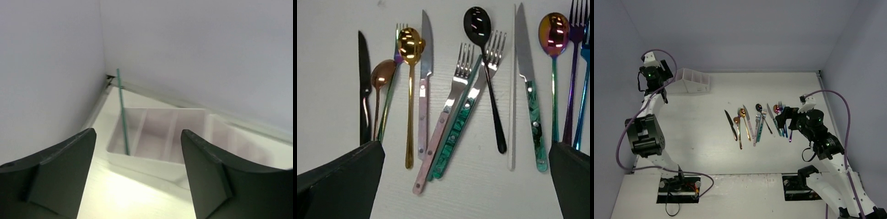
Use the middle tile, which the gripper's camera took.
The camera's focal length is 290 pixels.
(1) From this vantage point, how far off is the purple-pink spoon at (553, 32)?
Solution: 0.349 m.
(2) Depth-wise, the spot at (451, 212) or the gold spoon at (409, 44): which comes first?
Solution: The spot at (451, 212).
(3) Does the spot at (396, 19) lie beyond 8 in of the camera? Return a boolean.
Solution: True
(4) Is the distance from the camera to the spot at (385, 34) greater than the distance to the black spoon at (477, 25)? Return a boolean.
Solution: True
